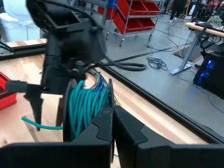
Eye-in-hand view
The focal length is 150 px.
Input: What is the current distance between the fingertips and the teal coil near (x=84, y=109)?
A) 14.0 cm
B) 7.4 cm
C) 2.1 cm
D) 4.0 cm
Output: C
